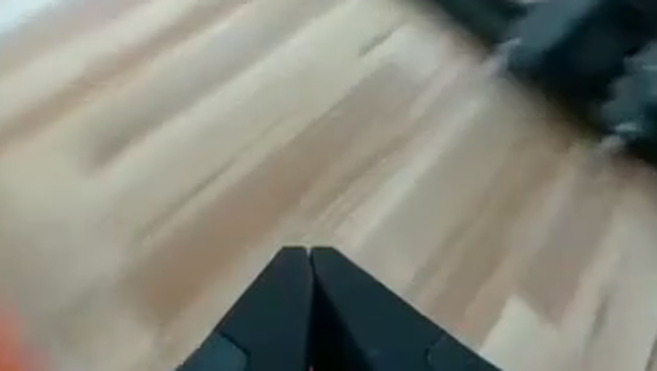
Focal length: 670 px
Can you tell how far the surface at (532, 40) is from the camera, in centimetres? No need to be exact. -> around 56 centimetres
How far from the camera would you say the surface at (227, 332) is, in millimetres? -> around 74 millimetres
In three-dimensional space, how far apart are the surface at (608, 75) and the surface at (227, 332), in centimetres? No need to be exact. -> around 53 centimetres
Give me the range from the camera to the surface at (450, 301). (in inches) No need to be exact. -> around 16 inches
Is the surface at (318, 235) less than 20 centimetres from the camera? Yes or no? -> no
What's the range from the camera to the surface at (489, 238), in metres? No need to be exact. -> around 0.45 metres
